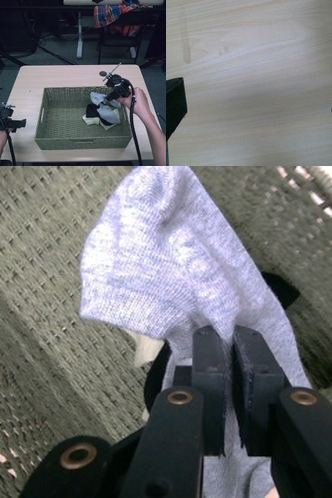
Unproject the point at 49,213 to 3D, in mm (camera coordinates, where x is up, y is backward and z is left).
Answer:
(111, -293, 108)

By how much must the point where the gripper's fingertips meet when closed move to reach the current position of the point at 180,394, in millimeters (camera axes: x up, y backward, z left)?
(-9, 39, 18)

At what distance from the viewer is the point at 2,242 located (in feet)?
0.971

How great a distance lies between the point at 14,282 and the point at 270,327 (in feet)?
0.838

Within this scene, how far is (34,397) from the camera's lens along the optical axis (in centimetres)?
27.9

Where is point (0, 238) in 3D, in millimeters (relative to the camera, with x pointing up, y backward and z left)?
(87, -297, 153)

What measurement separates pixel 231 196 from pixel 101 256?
0.194 meters

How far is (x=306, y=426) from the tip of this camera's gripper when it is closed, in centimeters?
5.6

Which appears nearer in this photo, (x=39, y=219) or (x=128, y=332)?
(x=128, y=332)

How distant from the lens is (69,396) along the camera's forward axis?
0.274 meters

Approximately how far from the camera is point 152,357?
0.752ft

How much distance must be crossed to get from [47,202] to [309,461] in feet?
1.030

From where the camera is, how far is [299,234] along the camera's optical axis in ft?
0.651

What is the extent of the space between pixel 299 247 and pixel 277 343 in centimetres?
12.7

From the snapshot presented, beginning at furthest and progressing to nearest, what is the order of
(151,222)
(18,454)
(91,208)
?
(91,208) → (18,454) → (151,222)

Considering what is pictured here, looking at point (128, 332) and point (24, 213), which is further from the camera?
point (24, 213)

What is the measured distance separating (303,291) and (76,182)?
0.233 metres

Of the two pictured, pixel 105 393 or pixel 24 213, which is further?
pixel 24 213

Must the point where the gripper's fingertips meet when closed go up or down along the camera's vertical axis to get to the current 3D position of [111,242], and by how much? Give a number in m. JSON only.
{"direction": "up", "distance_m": 0.032}

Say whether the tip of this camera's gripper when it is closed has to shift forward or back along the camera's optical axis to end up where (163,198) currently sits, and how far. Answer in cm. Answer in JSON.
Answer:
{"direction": "back", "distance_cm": 2.4}

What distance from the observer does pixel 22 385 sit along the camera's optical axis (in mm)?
282

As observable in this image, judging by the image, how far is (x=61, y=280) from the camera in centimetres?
28.6

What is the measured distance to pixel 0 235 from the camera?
0.297 meters

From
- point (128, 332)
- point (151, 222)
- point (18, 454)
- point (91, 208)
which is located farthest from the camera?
point (91, 208)

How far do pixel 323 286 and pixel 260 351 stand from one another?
168 mm

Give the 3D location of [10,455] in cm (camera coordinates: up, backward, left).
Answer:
(-8.4, -21.6, 10.5)

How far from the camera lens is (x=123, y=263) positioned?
8.9cm
